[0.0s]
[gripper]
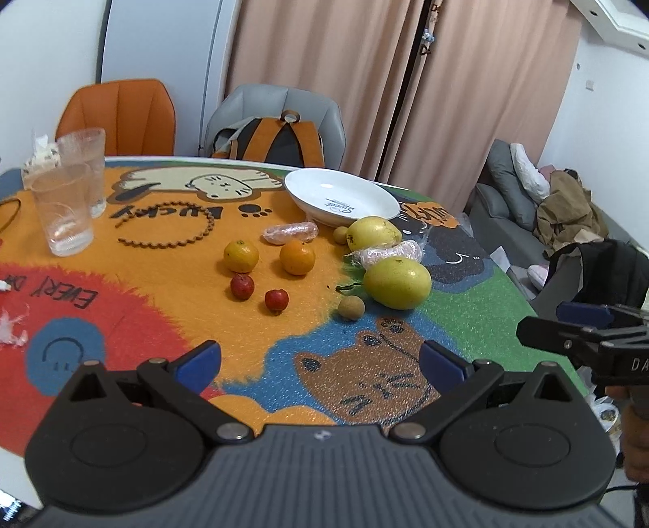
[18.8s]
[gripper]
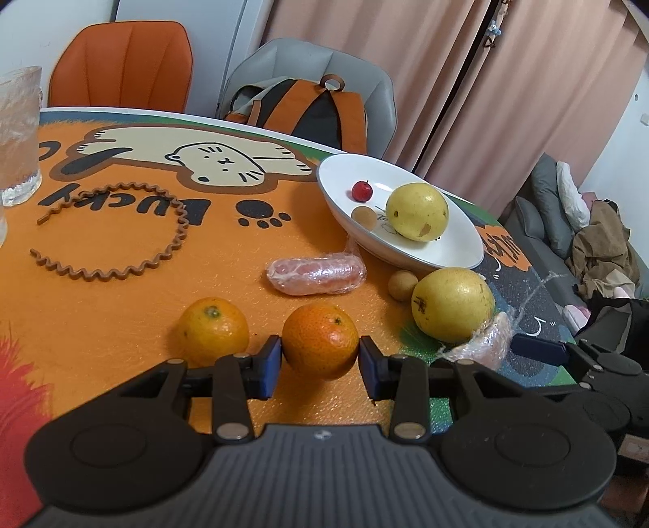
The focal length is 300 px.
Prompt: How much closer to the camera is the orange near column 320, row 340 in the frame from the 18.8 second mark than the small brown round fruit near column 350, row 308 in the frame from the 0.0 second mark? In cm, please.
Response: 17.9

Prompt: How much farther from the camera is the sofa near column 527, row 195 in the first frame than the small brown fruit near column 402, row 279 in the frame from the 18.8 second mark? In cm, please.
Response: 154.6

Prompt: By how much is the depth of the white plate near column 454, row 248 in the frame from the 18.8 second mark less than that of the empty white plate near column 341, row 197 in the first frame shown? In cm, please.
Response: 23.3

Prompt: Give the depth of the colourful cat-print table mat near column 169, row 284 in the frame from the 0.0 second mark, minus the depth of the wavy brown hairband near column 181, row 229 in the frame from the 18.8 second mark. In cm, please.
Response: 7.3

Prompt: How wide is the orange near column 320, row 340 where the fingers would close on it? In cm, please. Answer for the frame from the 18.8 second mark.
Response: 3.7

